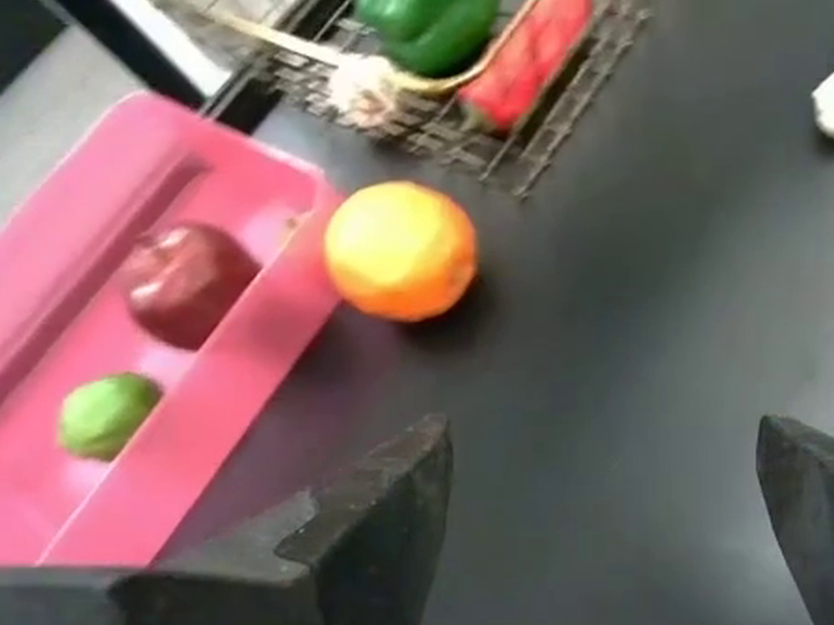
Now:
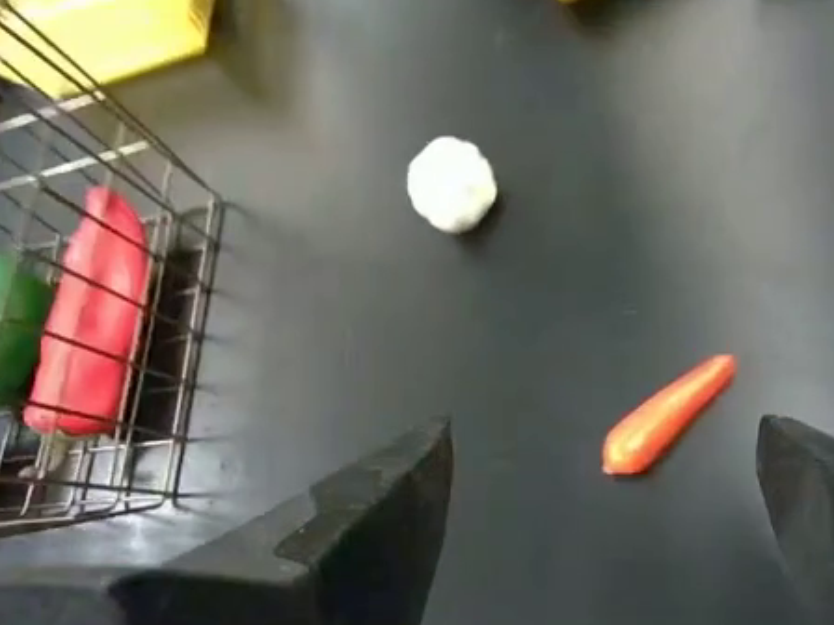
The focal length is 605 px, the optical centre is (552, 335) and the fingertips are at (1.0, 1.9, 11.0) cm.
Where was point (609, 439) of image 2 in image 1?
out of view
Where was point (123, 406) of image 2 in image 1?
[520, 121]
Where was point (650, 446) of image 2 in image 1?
out of view
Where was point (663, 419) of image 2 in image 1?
out of view
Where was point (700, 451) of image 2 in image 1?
out of view
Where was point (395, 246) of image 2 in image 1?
[772, 122]
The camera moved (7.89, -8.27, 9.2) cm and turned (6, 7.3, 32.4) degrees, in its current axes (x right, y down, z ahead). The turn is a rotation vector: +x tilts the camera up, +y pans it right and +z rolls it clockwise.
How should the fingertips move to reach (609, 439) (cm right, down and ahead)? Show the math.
In image 1: out of view, so can't triangulate
Depth ≈ 20.5 cm
Right of the camera = (x - centre x) · depth / focal length = (609 - 552) · 20.5 / 605 = 1.9 cm
Down from the camera = (y - centre y) · depth / focal length = (439 - 335) · 20.5 / 605 = 3.5 cm
From the fingertips = (right, down, depth) - fingertips = (1.9, 3.5, 20.5) - (1.0, 1.9, 11.0) = (0.9, 1.6, 9.5) cm
Would closing now pinch that exact spot? no
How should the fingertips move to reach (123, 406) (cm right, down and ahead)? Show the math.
In image 1: (520, 121)
Lens distortion: small
Corrected for the turn = (520, 121) rotated by (-6, -7.3, -32.4) degrees = (355, 253)
Parallax in x = 355 - 123 = 232 px
Pixels from centre = 355 - 552 = -197 px
Depth = (focal length · move right - pixels from centre · move ahead) / parallax = (605 · 7.89 - (-197) · 9.2) / 232 = (4773.45 - (-1812.4)) / 232 = 6585.85 / 232 = 28.4 cm
Right of the camera ≈ -20.4 cm
Down from the camera ≈ 3.4 cm
From the fingertips = (right, down, depth) - fingertips = (-20.4, 3.4, 28.4) - (1.0, 1.9, 11.0) = (-21.4, 1.5, 17.4) cm
Would closing now pinch that exact spot? no
